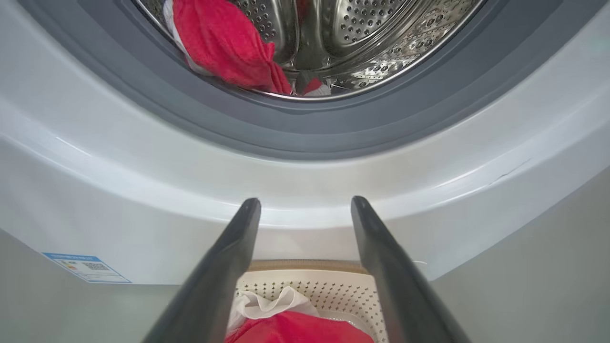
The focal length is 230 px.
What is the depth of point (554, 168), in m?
0.205
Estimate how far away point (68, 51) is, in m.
0.131
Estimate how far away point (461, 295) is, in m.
0.473
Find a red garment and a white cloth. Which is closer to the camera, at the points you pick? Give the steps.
Red garment: at (227, 49), depth: about 18.1 cm
White cloth: at (250, 307), depth: about 33.6 cm
Compare the depths: 18.1 < 33.6
Answer: red garment
